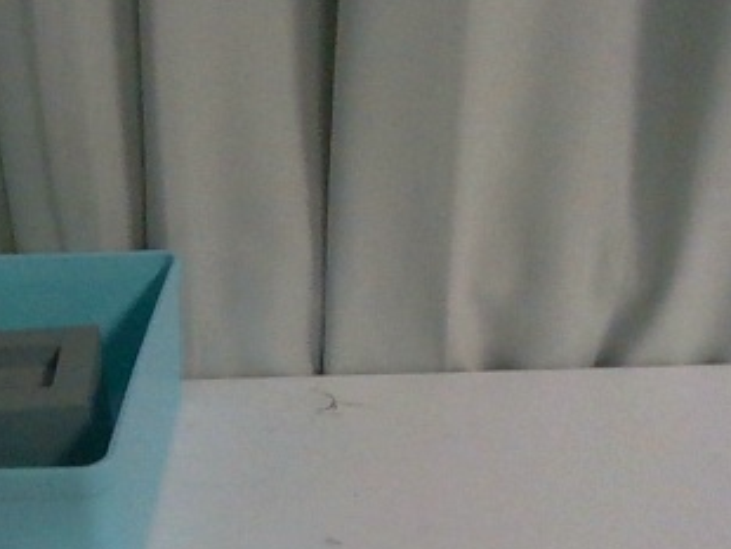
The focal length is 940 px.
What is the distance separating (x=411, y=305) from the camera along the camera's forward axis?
639 millimetres

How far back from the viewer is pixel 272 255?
0.62 metres

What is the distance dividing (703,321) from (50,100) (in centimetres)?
45.7

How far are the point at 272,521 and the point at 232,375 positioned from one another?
0.536ft

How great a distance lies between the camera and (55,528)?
0.40m

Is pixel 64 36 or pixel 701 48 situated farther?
pixel 701 48

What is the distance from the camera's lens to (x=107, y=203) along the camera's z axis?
1.916 feet

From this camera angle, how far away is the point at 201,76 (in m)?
0.55

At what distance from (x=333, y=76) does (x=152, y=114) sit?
109 mm

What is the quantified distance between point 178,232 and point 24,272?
0.334 feet

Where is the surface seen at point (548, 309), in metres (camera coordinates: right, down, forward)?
(0.124, 0.026, 0.659)

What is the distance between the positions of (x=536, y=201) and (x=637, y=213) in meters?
0.07

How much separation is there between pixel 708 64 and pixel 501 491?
0.28 metres

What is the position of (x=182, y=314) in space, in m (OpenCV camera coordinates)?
(-0.123, 0.027, 0.623)

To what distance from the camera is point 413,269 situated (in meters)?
0.62

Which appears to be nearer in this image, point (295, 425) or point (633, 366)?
point (295, 425)

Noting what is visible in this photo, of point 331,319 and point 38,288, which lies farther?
point 331,319

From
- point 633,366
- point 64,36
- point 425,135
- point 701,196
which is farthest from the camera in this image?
point 633,366

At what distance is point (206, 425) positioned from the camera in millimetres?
606

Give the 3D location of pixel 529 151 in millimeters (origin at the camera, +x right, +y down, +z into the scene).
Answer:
(100, -75, 607)

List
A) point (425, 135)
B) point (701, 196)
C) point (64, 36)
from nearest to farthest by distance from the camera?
point (64, 36)
point (425, 135)
point (701, 196)

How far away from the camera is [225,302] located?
24.71 inches

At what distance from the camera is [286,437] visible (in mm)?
596
